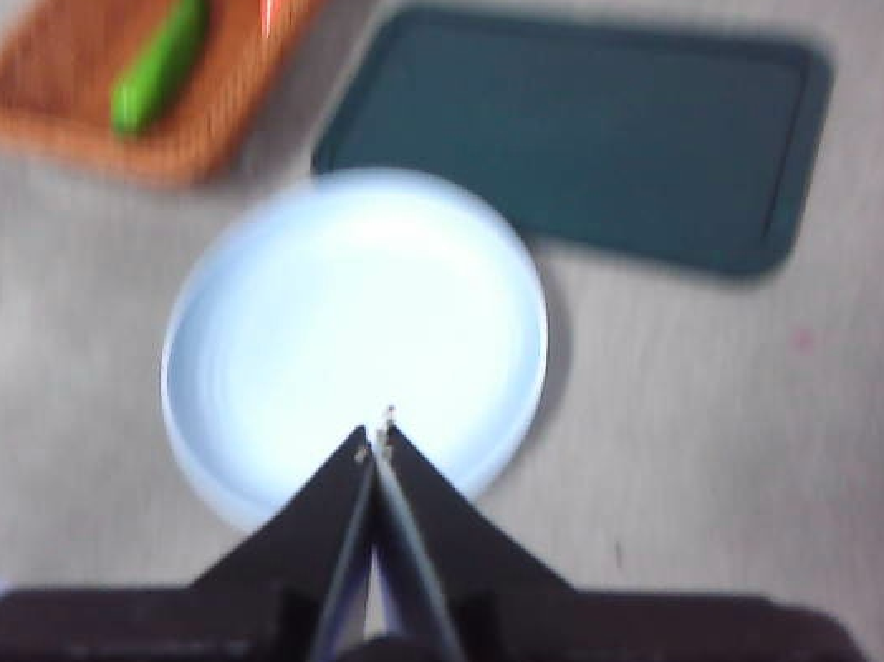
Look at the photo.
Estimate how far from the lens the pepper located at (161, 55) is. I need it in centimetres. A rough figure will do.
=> Roughly 48 cm
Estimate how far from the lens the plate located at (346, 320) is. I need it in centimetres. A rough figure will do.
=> Roughly 41 cm
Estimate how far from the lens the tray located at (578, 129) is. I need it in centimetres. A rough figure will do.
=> Roughly 43 cm
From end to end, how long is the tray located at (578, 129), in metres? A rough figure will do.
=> Roughly 0.27 m
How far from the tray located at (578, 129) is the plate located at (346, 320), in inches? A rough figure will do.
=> Roughly 7 in
